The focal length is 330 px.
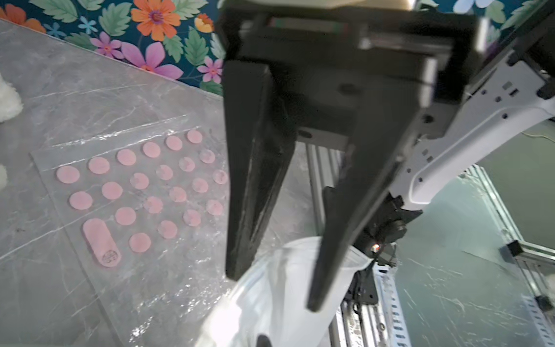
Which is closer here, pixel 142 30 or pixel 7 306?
pixel 7 306

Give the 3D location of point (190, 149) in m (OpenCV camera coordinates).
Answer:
(-0.147, -0.037, 0.535)

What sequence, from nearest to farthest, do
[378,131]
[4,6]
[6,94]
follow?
[378,131]
[6,94]
[4,6]

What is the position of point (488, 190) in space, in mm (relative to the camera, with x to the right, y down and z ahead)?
(554, 42, 906)

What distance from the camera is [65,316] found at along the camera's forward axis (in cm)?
33.3

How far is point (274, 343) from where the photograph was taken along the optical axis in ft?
0.369

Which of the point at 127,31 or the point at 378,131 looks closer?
the point at 378,131

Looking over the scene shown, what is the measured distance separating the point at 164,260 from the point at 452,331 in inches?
18.76

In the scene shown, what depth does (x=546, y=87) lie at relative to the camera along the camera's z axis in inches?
12.55

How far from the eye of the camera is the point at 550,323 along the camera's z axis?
69.3 centimetres

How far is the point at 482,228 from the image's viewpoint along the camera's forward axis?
0.791 m

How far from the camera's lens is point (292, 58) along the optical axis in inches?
4.57

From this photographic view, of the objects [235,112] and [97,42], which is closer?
[235,112]

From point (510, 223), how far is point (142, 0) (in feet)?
3.146

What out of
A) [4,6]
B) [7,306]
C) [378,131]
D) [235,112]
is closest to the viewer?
[378,131]

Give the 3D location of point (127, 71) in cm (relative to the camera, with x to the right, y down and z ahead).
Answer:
(-27.4, -17.4, 57.7)

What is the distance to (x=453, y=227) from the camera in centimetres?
74.0

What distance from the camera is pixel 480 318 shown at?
0.611 m

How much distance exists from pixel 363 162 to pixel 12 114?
48.5 centimetres

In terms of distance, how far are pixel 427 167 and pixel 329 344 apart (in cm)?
25.2

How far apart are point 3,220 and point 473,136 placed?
0.528 meters

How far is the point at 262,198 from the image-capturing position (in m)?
0.154

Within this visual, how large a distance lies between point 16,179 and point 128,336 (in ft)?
0.752
